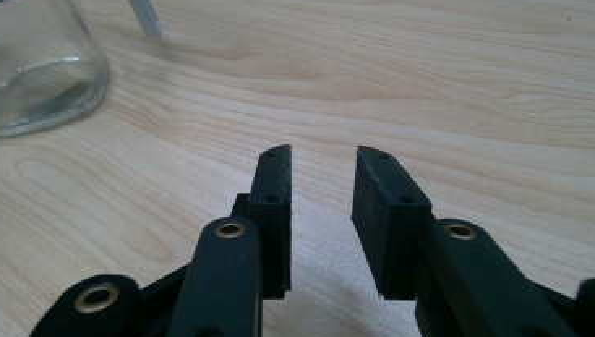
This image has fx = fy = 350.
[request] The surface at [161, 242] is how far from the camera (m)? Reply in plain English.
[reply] Roughly 0.137 meters.
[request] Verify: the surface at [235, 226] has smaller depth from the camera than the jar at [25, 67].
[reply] yes
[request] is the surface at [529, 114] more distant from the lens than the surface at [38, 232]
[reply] yes
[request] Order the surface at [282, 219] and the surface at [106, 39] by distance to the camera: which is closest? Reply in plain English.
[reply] The surface at [282, 219], by the look of it.
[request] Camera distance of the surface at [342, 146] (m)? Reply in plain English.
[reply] Close to 0.165 meters.
